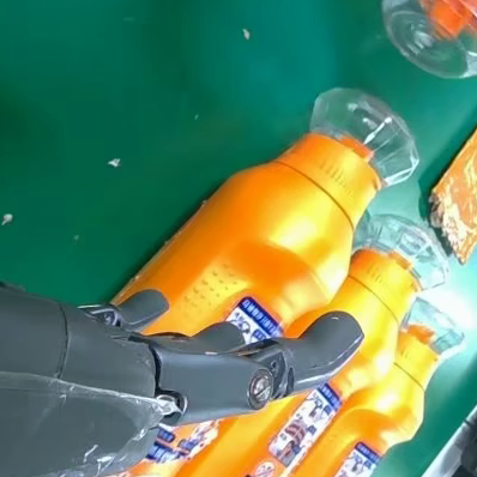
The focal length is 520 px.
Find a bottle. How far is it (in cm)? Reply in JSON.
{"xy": [379, 418], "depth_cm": 37.7}
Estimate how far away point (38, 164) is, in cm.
21.8
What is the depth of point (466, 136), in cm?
41.4
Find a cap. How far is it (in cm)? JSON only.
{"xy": [354, 119], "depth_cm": 26.3}
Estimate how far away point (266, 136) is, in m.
0.287
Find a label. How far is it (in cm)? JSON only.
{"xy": [361, 463], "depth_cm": 37.5}
